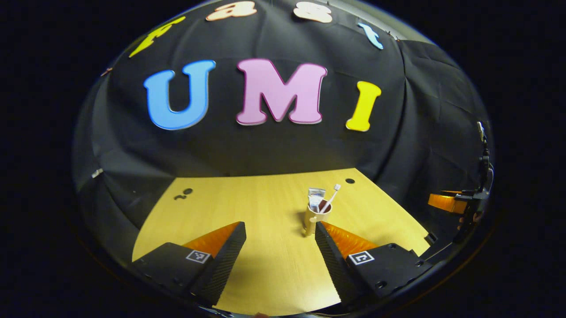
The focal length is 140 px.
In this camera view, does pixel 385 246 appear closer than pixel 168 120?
Yes

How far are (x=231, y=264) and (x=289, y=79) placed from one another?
57.0 cm

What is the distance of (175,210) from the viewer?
433mm

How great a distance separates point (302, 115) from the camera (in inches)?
21.32

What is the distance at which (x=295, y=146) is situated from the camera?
0.636 metres

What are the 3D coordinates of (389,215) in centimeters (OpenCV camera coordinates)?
(47.0, 26.3, 44.7)

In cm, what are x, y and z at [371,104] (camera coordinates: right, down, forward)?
(45.4, -33.6, 56.0)

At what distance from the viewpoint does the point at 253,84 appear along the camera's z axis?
42.1cm

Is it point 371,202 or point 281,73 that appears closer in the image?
point 281,73

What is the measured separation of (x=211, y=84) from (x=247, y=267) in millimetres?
664

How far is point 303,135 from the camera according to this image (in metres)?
0.608

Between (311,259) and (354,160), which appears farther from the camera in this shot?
(354,160)

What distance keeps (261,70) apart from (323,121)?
352 millimetres

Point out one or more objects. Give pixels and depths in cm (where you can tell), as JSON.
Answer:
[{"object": "crimped toothpaste tube", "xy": [315, 198]}, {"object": "desk", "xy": [247, 207], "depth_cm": 51.9}, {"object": "tan cup", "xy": [316, 215], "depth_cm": 36.8}]

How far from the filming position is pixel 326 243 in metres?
0.097

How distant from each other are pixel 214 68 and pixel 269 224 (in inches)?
25.75

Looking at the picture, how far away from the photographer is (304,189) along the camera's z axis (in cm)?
65.4

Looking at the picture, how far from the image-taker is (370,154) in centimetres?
77.3
